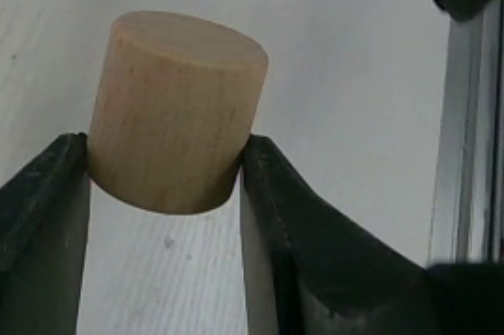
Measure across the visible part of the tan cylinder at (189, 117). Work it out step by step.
Real span ≈ 3.0 cm
Opposite edges: (97, 95), (248, 132)
Span in pixels = √((248 − 97)² + (132 − 95)²) = 155 px
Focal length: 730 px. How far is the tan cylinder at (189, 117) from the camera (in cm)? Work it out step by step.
Depth = focal length × real span ÷ span in pixels = 730 × 3.0 ÷ 155 = 14.1 cm
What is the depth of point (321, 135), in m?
0.346
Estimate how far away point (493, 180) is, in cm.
36.2
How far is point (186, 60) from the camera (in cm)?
13.1
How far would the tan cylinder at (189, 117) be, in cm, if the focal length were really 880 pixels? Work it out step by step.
Depth = focal length × real span ÷ span in pixels = 880 × 3.0 ÷ 155 = 17.0 cm
